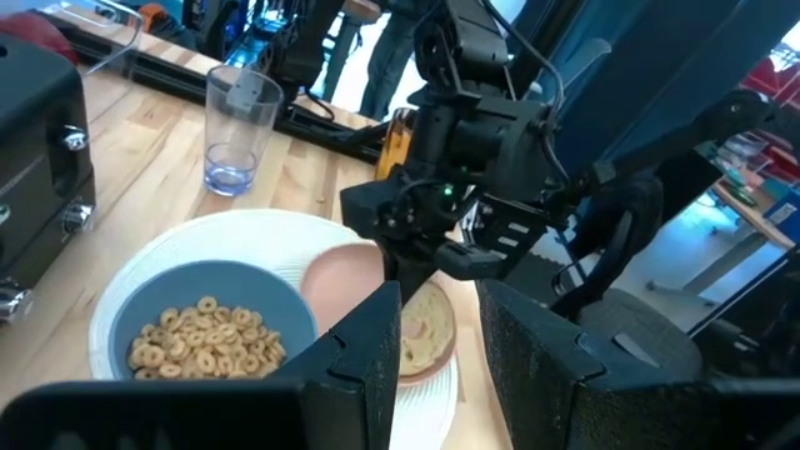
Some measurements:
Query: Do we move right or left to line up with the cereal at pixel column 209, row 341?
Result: left
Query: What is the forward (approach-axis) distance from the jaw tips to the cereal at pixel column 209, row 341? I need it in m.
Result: 0.181 m
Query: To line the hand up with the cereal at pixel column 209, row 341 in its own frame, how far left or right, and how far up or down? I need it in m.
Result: 0.170 m left, 0.144 m down
